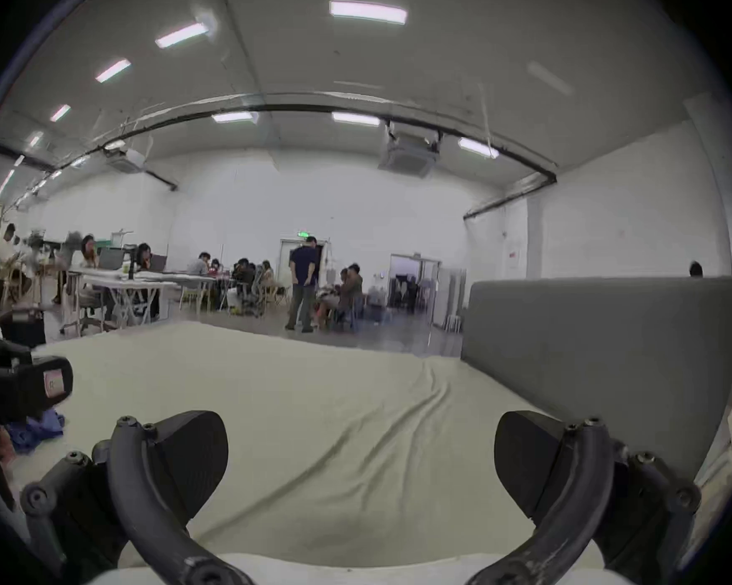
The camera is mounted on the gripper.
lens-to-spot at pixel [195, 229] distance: 6.63 meters
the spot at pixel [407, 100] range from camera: 4.30 meters
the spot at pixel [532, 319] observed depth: 0.84 meters
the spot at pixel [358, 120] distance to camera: 5.27 meters
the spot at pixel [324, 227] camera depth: 7.18 meters
